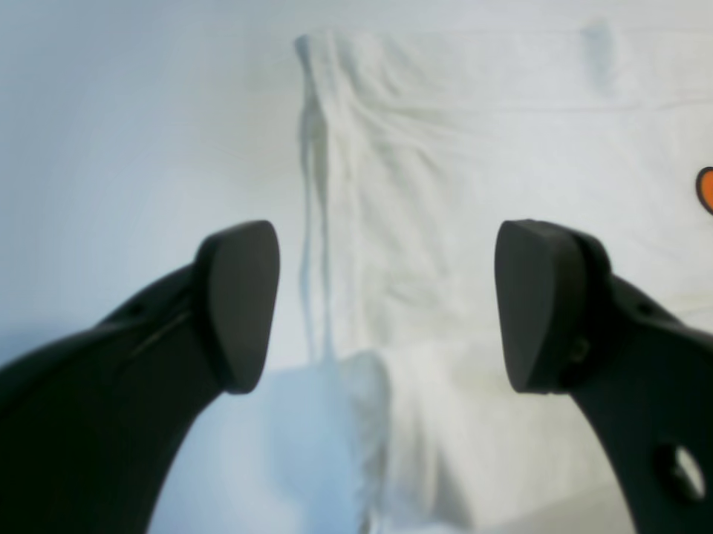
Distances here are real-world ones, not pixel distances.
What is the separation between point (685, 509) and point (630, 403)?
17 millimetres

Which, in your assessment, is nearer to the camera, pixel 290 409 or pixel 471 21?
pixel 290 409

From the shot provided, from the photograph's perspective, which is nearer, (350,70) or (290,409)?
(290,409)

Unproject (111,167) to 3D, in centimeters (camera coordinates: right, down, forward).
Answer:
(-14.4, -5.9, 25.5)

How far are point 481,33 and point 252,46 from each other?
165 mm

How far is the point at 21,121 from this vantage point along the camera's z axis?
267 millimetres

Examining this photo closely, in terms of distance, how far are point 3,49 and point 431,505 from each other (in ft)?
1.26

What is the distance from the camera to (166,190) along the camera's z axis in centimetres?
24.9

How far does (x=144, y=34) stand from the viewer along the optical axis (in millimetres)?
292

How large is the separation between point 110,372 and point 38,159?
255mm

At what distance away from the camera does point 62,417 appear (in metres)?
0.06

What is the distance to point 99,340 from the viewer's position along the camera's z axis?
66 millimetres

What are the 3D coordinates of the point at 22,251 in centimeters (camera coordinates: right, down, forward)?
(-18.0, -0.9, 23.6)

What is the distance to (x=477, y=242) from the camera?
0.764 feet

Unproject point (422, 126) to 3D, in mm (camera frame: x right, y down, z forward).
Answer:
(44, -92, 263)

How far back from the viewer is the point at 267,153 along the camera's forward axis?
25.7 cm

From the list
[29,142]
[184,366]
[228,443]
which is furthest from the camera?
[29,142]

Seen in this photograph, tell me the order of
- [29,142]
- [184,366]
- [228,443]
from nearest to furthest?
[184,366] → [228,443] → [29,142]

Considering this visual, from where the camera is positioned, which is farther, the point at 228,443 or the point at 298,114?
the point at 298,114

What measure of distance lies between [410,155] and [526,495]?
0.655 feet

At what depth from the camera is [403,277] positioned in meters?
0.23

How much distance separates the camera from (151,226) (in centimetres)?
24.1

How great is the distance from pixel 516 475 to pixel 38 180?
0.31 metres
